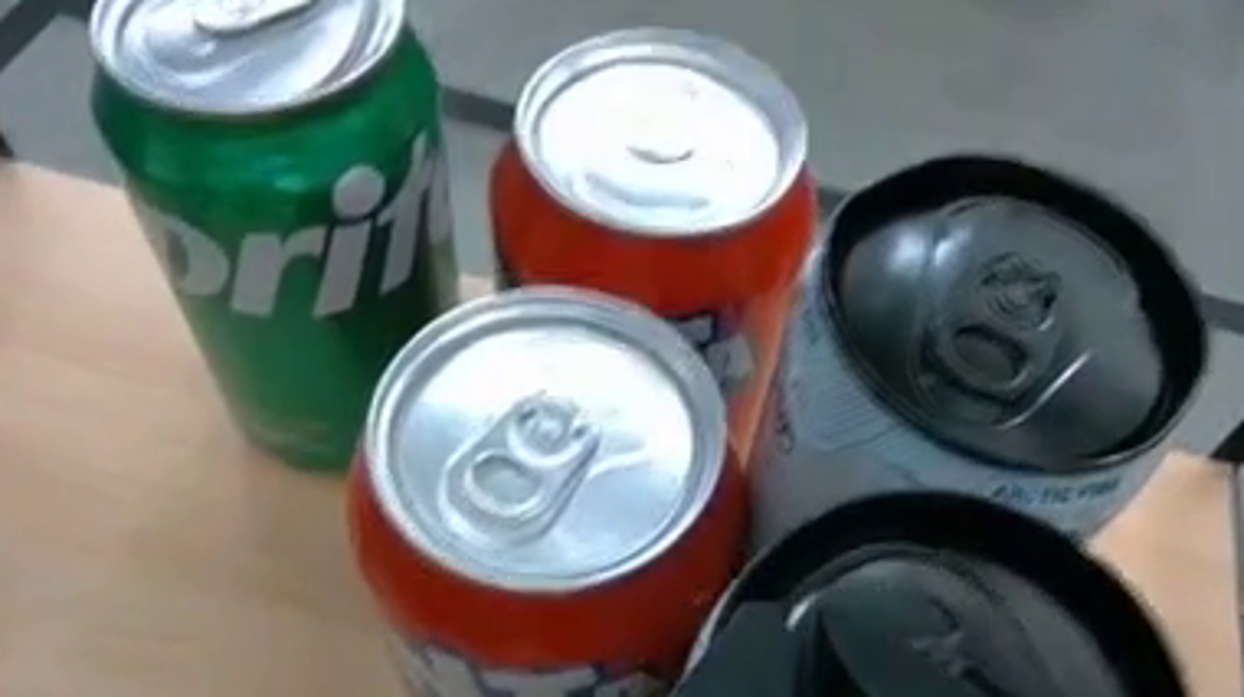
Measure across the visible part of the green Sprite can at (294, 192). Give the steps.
Physical size ≈ 6.2 cm
Edges: (156, 248), (444, 132)
Size in the image = √((444 − 156)² + (248 − 132)²) = 310 px
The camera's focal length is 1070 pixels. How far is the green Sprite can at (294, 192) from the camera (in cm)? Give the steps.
Distance from the camera = focal length × physical size / size in the image = 1070 × 6.2 / 310 = 21.4 cm
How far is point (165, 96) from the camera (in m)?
0.189
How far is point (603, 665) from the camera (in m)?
0.163
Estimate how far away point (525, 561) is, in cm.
15.2
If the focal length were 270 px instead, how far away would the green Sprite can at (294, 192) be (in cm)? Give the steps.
Distance from the camera = focal length × physical size / size in the image = 270 × 6.2 / 310 = 5.4 cm
